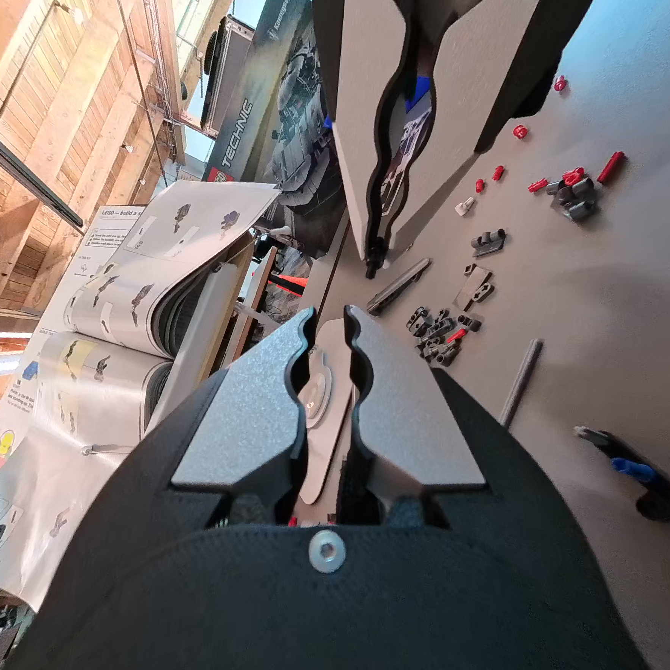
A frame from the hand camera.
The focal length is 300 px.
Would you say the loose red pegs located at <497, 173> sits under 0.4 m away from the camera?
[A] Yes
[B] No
A

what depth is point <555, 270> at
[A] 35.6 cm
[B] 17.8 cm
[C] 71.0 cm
B

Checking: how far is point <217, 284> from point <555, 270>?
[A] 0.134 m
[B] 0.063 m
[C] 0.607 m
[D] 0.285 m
D

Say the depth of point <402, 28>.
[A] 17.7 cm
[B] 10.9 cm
B

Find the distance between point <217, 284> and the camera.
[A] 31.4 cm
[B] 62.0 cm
A

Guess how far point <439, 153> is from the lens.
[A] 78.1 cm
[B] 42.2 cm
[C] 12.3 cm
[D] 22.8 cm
C

